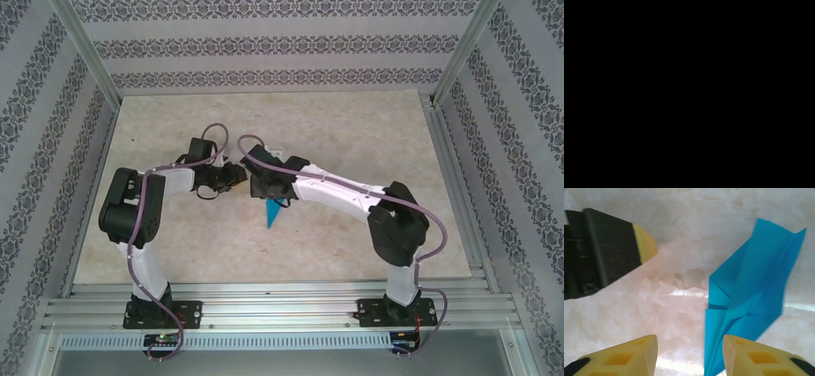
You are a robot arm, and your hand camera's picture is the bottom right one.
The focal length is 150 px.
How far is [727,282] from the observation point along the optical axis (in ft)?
0.608

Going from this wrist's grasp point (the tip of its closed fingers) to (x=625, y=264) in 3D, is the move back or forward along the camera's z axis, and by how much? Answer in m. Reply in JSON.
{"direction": "forward", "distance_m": 0.019}

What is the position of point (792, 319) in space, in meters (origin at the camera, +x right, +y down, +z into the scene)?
(0.116, 0.041, 0.173)

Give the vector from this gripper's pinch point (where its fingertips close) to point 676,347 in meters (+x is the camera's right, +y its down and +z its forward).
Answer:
(-0.017, 0.045, 0.101)

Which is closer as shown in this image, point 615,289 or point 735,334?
point 735,334

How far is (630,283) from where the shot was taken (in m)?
0.206

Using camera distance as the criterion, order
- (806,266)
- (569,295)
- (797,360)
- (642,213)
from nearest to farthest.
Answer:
(797,360) < (569,295) < (806,266) < (642,213)

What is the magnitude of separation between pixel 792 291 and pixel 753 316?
52 mm

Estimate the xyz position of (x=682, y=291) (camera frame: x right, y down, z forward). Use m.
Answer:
(-0.009, 0.010, 0.194)

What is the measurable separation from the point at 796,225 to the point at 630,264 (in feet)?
0.606

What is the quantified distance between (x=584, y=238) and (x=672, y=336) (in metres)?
0.144

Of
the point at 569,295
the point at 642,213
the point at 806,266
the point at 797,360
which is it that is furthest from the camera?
the point at 642,213

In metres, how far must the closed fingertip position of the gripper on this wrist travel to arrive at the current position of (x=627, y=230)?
0.092

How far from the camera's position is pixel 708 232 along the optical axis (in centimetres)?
19.1

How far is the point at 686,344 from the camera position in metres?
0.192

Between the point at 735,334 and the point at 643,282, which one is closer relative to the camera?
the point at 735,334

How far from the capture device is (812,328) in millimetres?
169

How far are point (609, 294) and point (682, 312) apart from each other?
0.346ft

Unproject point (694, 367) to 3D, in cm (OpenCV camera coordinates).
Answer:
(0.6, 10.4, 19.0)

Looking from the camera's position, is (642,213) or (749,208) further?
(642,213)

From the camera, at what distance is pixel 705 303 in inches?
7.45

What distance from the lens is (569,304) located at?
0.727 ft

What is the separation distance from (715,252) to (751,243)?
0.043 m

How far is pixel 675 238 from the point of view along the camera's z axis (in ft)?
0.648

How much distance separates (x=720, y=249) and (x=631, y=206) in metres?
0.134

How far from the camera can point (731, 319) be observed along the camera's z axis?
18.2cm

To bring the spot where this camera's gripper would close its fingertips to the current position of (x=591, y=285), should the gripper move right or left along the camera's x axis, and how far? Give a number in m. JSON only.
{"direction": "left", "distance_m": 0.065}
